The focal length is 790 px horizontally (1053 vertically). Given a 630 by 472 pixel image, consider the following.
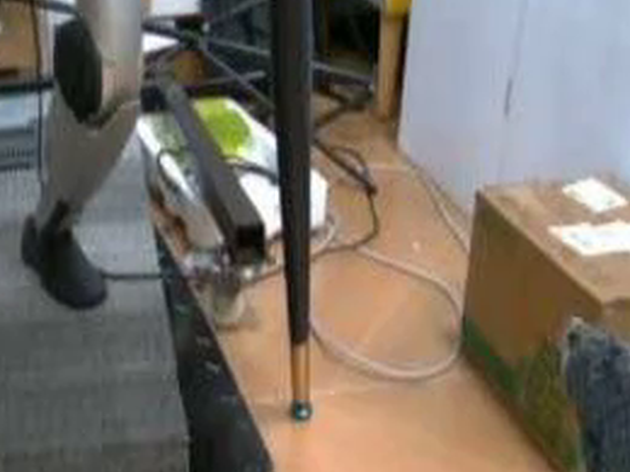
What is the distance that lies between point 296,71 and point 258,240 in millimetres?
385

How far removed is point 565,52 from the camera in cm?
143.4

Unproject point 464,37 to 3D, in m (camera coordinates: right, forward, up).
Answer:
(0.289, 1.730, 0.301)

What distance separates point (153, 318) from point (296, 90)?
32.7cm

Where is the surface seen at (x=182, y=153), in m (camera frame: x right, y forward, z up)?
(-0.290, 1.705, 0.137)

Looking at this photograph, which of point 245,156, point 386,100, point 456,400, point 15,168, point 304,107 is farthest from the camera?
point 386,100

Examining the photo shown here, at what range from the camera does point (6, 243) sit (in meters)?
1.27

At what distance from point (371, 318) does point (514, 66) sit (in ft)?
1.51

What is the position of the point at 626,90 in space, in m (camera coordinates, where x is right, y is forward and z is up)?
(0.450, 1.312, 0.159)

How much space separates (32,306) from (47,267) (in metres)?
0.07

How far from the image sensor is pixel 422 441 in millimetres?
1150

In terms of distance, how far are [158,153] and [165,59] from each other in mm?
553

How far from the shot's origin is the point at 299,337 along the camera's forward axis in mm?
1106

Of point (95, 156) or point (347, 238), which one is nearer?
point (95, 156)

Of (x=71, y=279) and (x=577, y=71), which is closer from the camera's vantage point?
(x=71, y=279)

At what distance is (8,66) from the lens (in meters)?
2.04

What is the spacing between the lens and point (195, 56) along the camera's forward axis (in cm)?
224.7

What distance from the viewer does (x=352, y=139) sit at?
2080mm

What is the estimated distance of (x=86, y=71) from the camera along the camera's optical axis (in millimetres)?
947

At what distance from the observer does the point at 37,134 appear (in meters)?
1.54

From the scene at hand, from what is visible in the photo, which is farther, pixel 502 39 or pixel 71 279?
pixel 502 39

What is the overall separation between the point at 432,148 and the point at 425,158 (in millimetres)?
32

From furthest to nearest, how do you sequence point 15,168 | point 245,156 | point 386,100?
point 386,100 > point 245,156 > point 15,168
